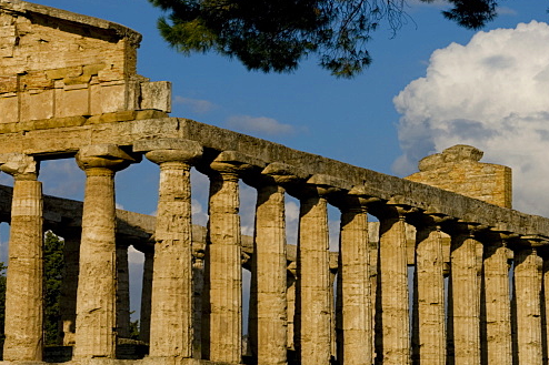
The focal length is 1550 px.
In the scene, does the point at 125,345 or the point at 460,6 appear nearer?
the point at 460,6

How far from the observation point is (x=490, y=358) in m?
50.5

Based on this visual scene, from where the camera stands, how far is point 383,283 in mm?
45149

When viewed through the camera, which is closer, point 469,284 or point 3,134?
point 3,134

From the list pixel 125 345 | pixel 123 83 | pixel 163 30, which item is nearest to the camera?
pixel 163 30

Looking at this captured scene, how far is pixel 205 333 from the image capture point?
3873cm

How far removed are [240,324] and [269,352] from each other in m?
1.66

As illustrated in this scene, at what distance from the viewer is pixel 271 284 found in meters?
39.4

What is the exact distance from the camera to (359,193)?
4246 cm

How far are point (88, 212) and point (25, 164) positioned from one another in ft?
7.27

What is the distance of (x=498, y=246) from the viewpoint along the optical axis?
50.8 metres

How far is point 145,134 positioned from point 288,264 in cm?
2008

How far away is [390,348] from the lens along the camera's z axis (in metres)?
44.4

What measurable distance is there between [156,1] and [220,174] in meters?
8.66

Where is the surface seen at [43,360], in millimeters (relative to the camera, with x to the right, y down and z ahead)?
(-6066, 4684, 40709)

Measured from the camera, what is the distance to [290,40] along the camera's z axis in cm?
3102

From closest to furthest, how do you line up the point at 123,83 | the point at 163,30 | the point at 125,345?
the point at 163,30
the point at 123,83
the point at 125,345

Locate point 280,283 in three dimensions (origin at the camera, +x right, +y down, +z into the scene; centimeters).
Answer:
(15, 256, 3952)

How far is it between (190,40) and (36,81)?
923 cm

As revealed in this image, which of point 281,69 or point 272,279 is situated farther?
point 272,279

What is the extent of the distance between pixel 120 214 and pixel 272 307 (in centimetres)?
978

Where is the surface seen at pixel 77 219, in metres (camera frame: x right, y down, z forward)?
(-5.74, 1.07, 44.95)

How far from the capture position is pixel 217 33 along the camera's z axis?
30699mm
